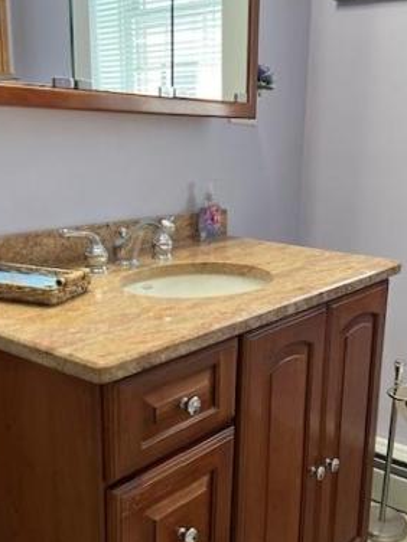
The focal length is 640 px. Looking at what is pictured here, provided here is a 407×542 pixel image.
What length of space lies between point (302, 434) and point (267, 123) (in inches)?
40.3

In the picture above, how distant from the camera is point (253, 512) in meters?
1.19

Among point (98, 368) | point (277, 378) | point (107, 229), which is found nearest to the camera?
point (98, 368)

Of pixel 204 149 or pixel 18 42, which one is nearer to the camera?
pixel 18 42

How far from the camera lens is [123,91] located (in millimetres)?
1425

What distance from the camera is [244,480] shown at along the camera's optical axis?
1148mm

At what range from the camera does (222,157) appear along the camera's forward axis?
1.82 meters

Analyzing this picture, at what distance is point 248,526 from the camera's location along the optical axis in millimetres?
1187

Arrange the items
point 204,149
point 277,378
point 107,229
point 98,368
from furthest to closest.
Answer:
point 204,149 → point 107,229 → point 277,378 → point 98,368

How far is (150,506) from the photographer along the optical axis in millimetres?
952

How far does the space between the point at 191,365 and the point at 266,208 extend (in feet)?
3.63

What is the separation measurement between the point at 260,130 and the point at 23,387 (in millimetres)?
1220

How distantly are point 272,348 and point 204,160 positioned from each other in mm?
756

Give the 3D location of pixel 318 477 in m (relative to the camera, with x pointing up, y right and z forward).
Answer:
(-0.45, 0.25, 1.37)

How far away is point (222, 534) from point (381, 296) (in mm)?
682

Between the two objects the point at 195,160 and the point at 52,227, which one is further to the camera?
the point at 195,160

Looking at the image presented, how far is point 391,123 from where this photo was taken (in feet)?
6.35

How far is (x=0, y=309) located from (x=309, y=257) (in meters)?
0.77

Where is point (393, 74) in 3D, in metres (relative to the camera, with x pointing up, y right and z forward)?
(0.58, 0.56, 1.91)

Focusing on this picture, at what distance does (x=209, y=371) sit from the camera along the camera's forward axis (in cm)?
103

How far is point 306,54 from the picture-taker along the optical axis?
2.06 metres

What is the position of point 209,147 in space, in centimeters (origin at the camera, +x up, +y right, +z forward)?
(33, 2, 177)

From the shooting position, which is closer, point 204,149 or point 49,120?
point 49,120
